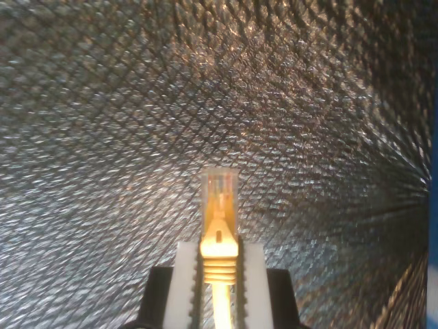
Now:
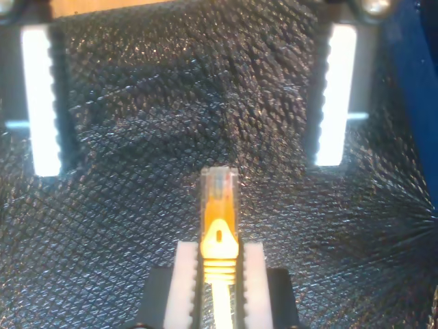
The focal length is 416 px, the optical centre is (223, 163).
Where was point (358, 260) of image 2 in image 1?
[313, 233]
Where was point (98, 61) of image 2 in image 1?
out of view
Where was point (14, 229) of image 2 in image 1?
out of view
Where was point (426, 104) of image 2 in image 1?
out of view
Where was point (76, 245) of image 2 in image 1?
out of view
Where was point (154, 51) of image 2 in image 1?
out of view
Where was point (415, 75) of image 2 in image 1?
out of view
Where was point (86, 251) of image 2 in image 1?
out of view
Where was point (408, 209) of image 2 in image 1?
[396, 176]
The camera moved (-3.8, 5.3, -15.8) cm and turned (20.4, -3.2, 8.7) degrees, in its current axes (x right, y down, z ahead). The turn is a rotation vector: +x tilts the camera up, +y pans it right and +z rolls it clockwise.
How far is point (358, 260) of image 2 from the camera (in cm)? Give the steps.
Same point in image 1: (313, 233)
Lens distortion: small
With the camera's turn undone = (313, 233) rotated by (-20.4, 3.2, -8.7) degrees = (375, 385)
Parallax in y = 385 - 260 = 125 px
Pixels from centre = 385 - 163 = 222 px
Depth = (focal length × move down - pixels from centre × move ahead) / parallax = (416 × 5.3 - 222 × (-15.8)) / 125 = (2204.8 - (-3507.6)) / 125 = 5712.4 / 125 = 45.7 cm
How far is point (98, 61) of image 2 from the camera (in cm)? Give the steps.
Same point in image 1: out of view, so can't triangulate
Depth ≈ 44.6 cm
